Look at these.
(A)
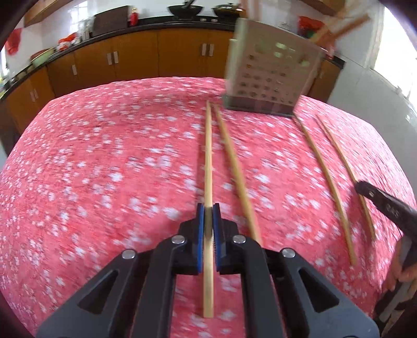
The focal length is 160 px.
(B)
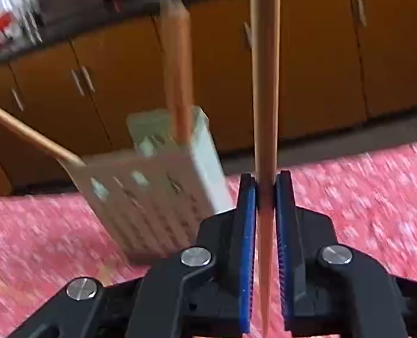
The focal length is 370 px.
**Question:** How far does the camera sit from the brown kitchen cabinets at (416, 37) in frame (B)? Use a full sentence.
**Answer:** From where the picture was taken, the brown kitchen cabinets at (416, 37) in frame (B) is about 122.3 centimetres away.

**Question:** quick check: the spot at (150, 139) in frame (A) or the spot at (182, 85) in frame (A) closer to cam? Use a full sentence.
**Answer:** The nearer to the camera, of the spot at (150, 139) in frame (A) and the spot at (182, 85) in frame (A), is the spot at (150, 139) in frame (A).

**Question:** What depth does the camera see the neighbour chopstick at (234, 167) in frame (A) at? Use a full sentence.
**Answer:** Relative to the camera, the neighbour chopstick at (234, 167) in frame (A) sits at a depth of 15.6 centimetres.

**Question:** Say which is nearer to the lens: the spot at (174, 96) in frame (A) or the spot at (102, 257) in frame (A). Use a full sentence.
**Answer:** Of the spot at (174, 96) in frame (A) and the spot at (102, 257) in frame (A), the shallower in depth is the spot at (102, 257) in frame (A).

